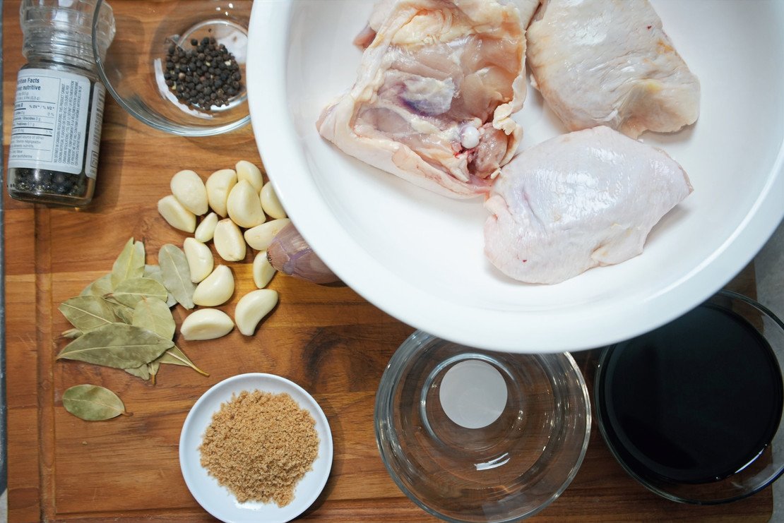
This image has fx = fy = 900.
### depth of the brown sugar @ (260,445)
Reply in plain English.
Close to 50.9 centimetres.

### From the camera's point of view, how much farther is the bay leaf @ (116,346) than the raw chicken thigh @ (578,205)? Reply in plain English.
Roughly 8.7 centimetres farther from the camera.

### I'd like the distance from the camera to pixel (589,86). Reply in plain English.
About 43.6 centimetres from the camera.

